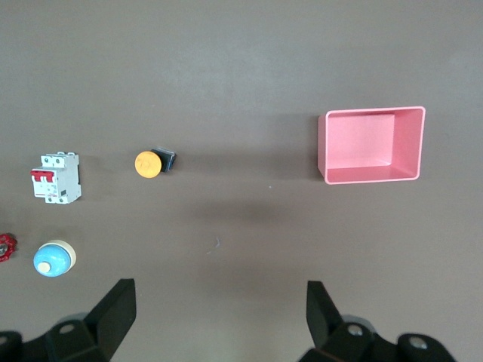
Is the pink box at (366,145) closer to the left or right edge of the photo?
Right
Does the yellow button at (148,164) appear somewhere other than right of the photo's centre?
Yes
